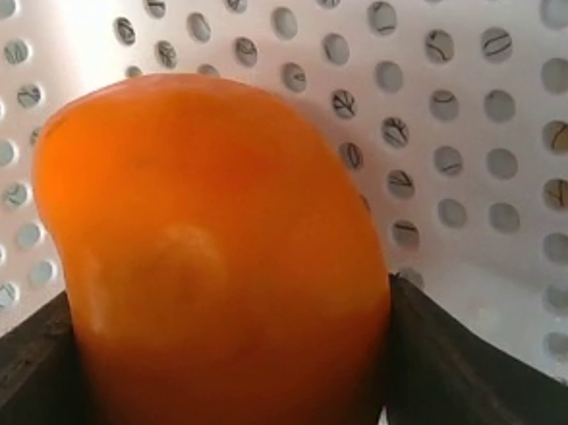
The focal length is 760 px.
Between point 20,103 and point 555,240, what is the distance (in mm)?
125

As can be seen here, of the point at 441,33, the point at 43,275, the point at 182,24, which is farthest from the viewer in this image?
the point at 43,275

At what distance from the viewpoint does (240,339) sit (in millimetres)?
107

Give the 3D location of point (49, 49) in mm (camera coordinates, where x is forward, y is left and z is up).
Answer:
(182, 57, 40)

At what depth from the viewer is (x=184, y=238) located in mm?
106

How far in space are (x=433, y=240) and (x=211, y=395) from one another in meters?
0.075

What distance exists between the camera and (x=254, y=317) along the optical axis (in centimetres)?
10.8

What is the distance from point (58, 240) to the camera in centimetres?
11.4

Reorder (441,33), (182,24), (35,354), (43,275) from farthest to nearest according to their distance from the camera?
(43,275) > (182,24) > (441,33) > (35,354)

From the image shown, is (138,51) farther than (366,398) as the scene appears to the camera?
Yes

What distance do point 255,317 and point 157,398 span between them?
0.018 metres

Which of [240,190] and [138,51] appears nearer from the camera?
[240,190]

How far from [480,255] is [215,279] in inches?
2.99

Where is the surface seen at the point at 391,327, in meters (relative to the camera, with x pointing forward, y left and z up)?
(0.126, -0.017, -0.019)

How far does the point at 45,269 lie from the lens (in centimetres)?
19.4

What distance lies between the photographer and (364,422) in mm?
126

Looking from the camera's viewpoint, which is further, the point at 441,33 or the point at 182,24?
the point at 182,24

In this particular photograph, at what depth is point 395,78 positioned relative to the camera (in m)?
0.153

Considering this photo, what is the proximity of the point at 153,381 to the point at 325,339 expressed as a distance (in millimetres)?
26

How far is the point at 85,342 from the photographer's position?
0.365ft

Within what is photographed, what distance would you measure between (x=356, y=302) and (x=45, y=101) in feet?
0.344

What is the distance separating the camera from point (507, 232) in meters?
0.157

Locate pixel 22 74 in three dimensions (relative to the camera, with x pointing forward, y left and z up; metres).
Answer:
(0.178, 0.063, 0.033)
